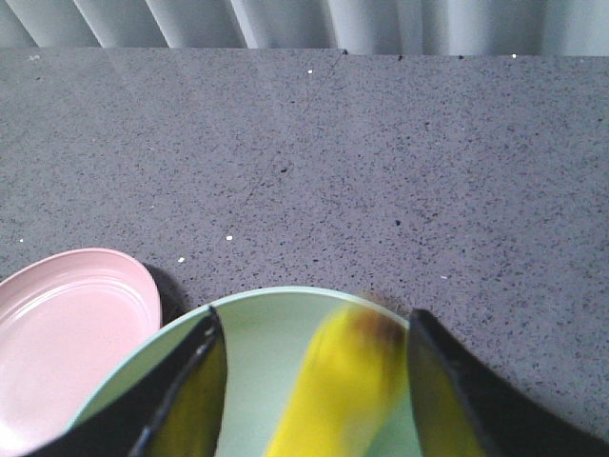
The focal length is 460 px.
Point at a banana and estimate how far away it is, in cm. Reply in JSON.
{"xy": [352, 381], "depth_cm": 19.1}
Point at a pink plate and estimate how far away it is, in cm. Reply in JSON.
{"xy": [81, 307], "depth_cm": 37.1}
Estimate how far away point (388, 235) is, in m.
0.35
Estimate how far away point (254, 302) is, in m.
0.23
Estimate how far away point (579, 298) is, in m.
0.28
